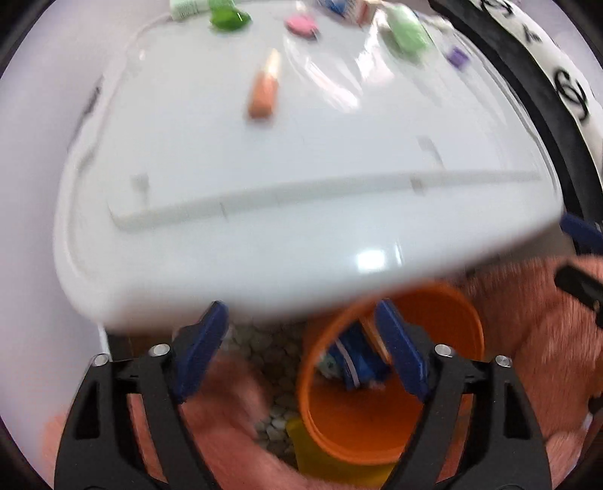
Question: Depth estimate for the spot at (x=305, y=314), please.
Answer: 5.5 inches

Question: which one closer to camera, the spot at (x=297, y=98) or the bin at (x=377, y=434)?
Answer: The spot at (x=297, y=98)

Question: What's the distance to the spot at (x=283, y=64) from the camera position?
Answer: 6.5 inches

Question: Tell me if the spot at (x=467, y=284) is farther away than the spot at (x=366, y=183).
Answer: Yes

Question: What distance is the spot at (x=234, y=117) from the camera at?
Answer: 5.8 inches

Question: What depth would a depth sensor at the camera report for the spot at (x=389, y=225)?
Answer: 5.7 inches

Question: Tell me how far it is between the bin at (x=377, y=434) and the spot at (x=389, y=225).
Answer: 11.6 inches

